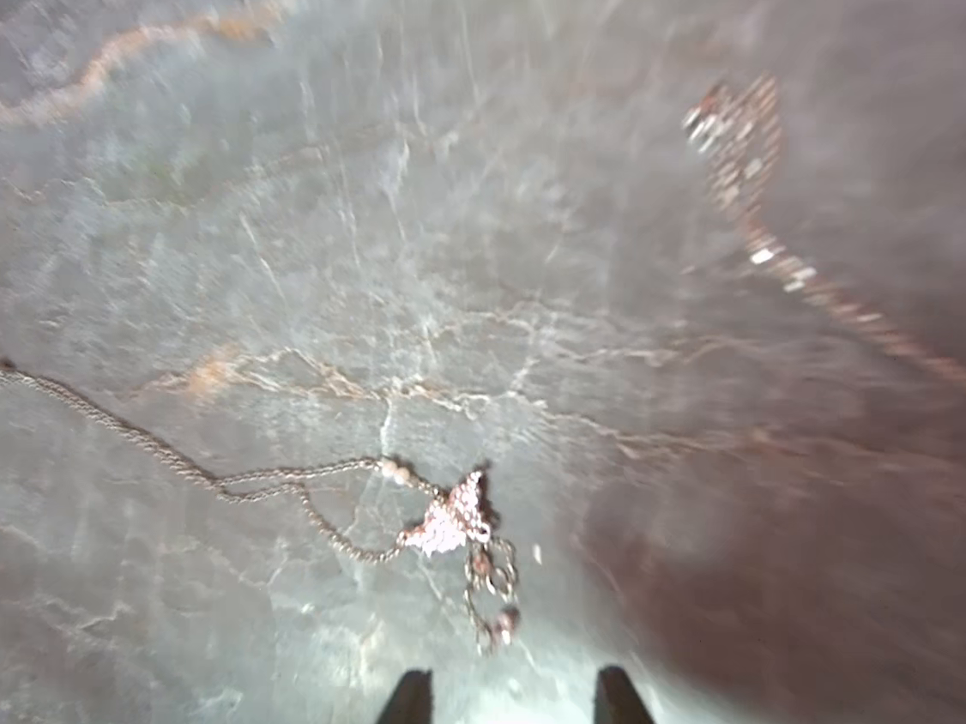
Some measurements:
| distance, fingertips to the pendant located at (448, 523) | 51 mm |
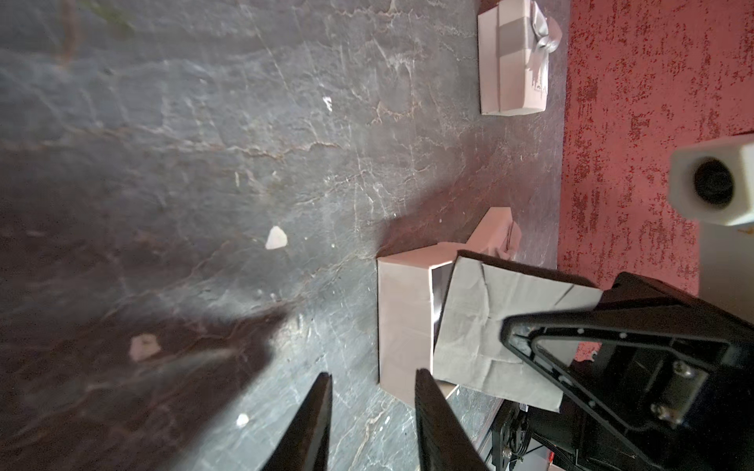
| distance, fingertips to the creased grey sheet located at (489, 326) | 75 mm |
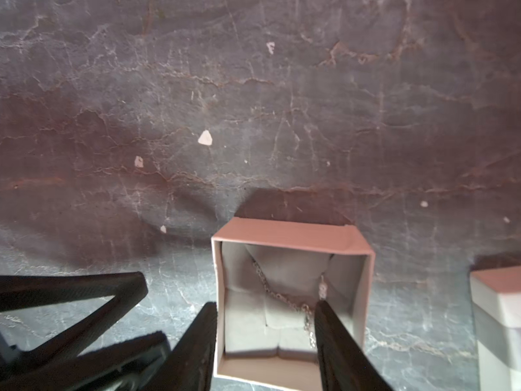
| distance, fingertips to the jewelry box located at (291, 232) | 40 mm |
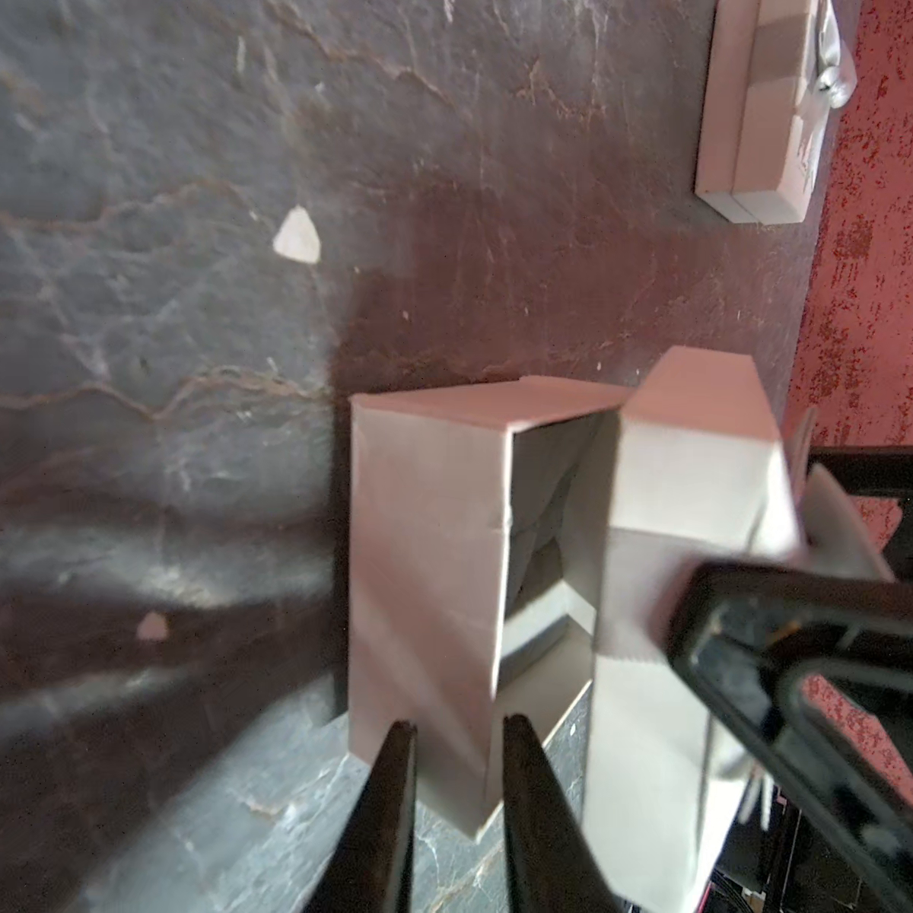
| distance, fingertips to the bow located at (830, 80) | 278 mm |
